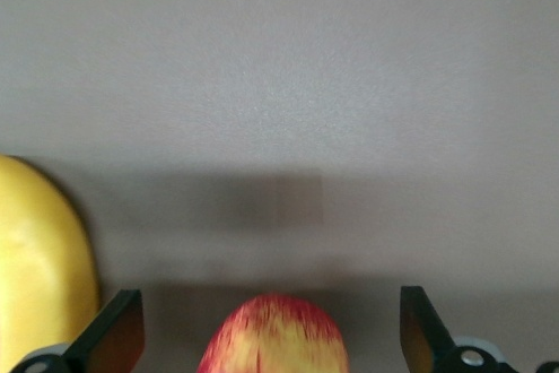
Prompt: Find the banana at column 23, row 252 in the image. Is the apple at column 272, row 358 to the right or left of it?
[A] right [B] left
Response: [A] right

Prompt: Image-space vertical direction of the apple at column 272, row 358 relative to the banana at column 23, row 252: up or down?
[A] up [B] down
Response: [B] down

